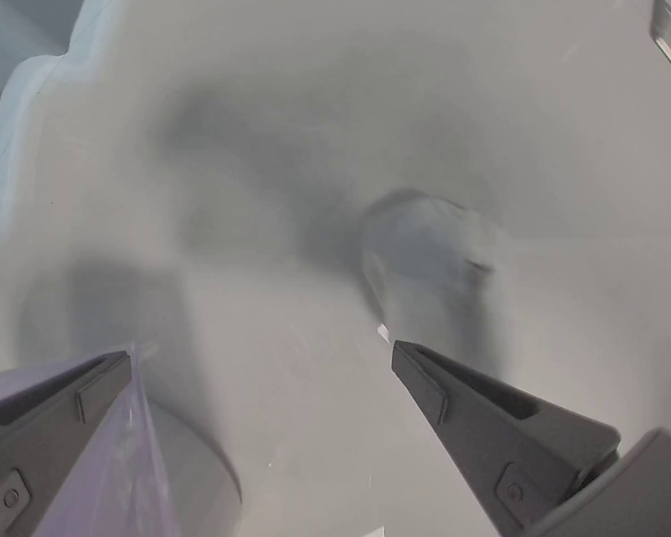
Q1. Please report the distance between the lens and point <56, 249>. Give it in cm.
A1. Somewhere near 18.5 centimeters.

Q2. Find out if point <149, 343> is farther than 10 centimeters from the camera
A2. yes

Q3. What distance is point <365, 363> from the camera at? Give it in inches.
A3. About 7.3 inches from the camera.

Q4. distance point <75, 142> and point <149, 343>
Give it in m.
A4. Looks like 0.198 meters.

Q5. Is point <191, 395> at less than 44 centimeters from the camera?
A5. yes

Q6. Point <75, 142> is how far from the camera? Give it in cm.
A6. About 17.3 centimeters.

